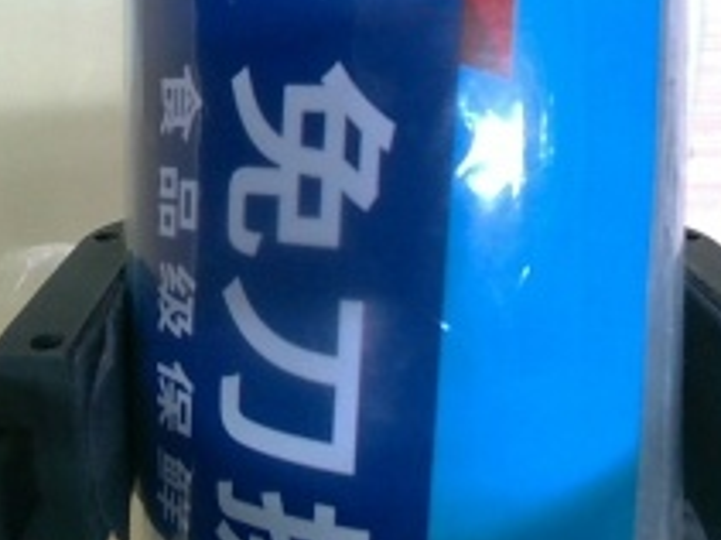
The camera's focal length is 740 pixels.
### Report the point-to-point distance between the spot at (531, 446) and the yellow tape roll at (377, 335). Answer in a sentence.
I can't see the yellow tape roll here.

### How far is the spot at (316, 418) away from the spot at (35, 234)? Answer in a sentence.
Measured point to point, the spot at (316, 418) and the spot at (35, 234) are 19.5cm apart.

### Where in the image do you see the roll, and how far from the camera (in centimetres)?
(394, 237), 5.8cm

